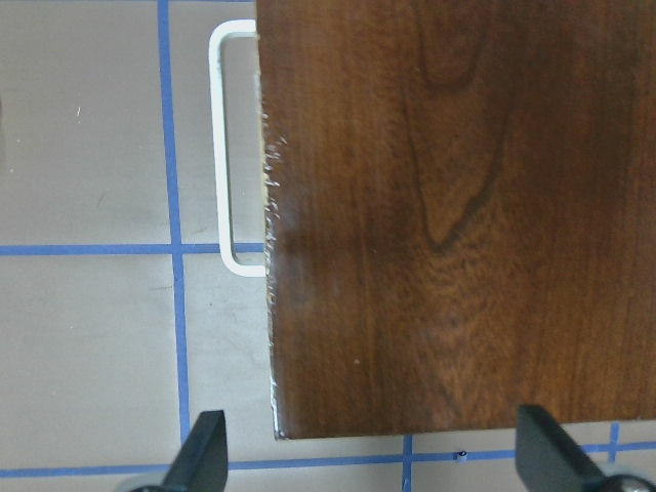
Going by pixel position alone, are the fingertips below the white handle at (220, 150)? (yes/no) yes
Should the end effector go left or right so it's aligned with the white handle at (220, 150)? left
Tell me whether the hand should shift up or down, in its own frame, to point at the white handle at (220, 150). up
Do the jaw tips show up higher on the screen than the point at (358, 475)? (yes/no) yes
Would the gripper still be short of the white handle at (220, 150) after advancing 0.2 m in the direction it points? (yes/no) yes
